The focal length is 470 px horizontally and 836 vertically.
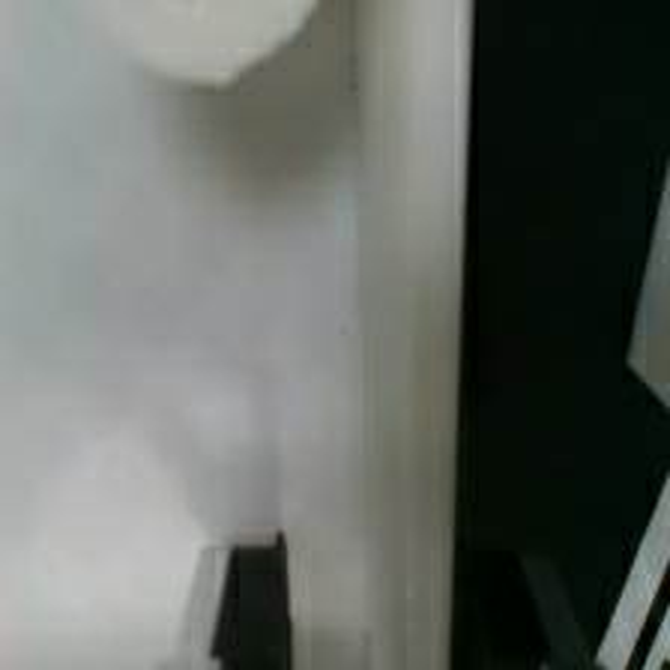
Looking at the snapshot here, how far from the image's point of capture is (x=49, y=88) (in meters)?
0.07

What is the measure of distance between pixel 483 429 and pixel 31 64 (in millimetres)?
88

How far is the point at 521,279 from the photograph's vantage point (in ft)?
0.31

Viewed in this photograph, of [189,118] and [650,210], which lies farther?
[650,210]

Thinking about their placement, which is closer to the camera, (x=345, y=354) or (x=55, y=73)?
(x=55, y=73)

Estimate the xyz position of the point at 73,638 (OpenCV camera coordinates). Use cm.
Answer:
(-5.1, 3.3, 9.1)

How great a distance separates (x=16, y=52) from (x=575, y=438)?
11.2 centimetres

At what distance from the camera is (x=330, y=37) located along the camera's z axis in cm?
7.5

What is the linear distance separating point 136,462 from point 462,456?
6.5 cm

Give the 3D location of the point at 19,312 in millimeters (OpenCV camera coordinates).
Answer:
(-51, -2, 75)

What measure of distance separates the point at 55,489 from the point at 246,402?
0.111 ft

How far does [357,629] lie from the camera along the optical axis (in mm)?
104

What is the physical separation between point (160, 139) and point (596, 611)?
119mm

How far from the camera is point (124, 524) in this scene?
0.09m

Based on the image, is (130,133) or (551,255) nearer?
(130,133)

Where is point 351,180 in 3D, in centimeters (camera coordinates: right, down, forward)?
(0.2, -1.4, 8.1)

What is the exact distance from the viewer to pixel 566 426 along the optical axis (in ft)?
0.34

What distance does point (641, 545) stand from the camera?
0.12 m

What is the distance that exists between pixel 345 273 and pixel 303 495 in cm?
2.7

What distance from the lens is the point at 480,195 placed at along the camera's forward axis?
88 millimetres

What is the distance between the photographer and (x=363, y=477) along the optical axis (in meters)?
0.10
